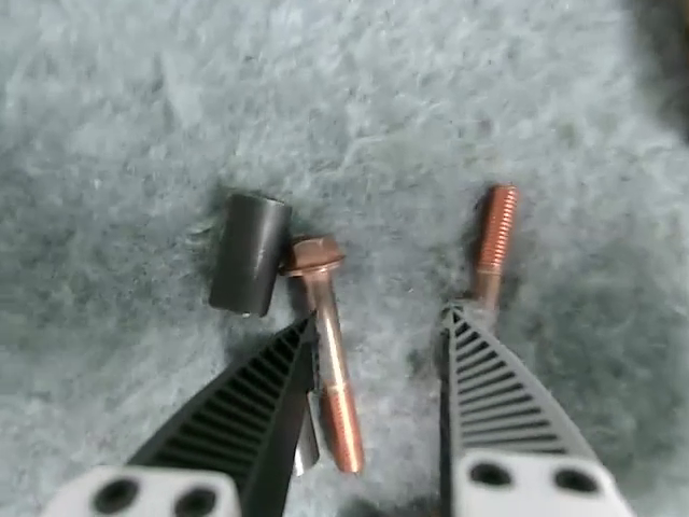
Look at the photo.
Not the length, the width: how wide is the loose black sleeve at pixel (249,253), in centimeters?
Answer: 2.0 centimeters
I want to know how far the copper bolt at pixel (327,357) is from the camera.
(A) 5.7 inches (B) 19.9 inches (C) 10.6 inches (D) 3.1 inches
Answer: A
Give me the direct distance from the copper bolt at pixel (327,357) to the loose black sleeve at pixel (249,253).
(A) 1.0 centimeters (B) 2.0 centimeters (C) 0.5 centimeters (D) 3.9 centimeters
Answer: D
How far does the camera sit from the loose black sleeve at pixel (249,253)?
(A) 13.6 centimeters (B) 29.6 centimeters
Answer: A
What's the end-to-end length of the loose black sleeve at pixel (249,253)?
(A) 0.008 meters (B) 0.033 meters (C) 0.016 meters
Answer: B
